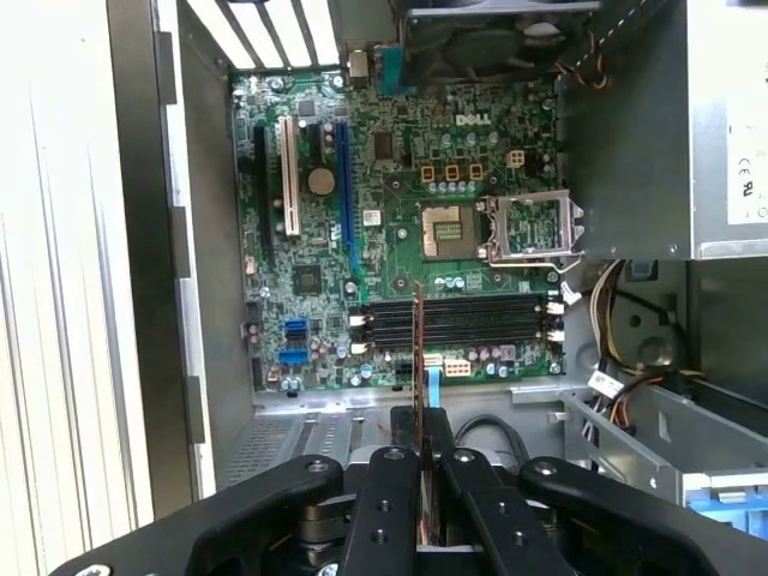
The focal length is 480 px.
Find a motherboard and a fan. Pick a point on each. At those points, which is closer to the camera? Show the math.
Motherboard: at (372, 180), depth ≈ 36.3 cm
Fan: at (457, 41), depth ≈ 25.1 cm
Depths: 25.1 < 36.3
Answer: fan
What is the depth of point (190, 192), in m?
0.212
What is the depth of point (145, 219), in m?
0.208
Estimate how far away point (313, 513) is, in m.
0.103
